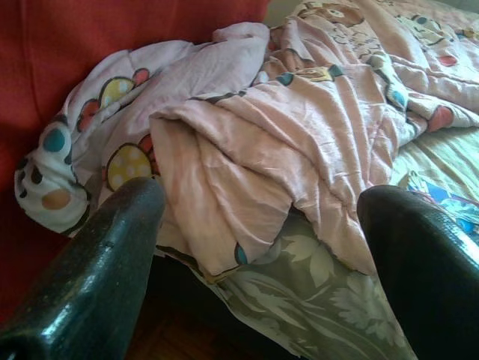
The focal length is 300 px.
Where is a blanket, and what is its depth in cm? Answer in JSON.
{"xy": [358, 76], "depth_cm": 51.4}
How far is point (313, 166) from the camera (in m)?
0.360
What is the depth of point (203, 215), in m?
0.337
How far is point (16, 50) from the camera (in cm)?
29.0
